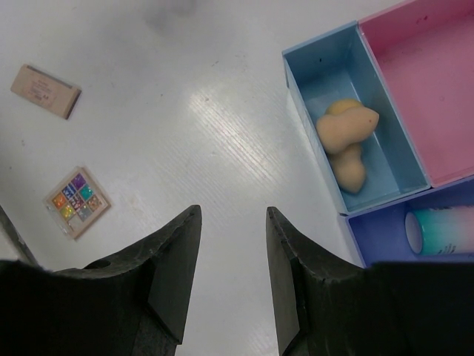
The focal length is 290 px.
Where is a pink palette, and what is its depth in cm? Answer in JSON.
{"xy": [46, 90], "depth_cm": 40.9}
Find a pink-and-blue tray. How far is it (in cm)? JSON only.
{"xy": [437, 89], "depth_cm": 31.5}
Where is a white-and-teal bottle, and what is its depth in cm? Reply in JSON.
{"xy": [441, 230], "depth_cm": 26.0}
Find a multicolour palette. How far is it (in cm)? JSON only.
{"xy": [76, 202], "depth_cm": 39.0}
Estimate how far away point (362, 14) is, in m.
0.344
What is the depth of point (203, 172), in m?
0.360
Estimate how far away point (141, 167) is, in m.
0.377
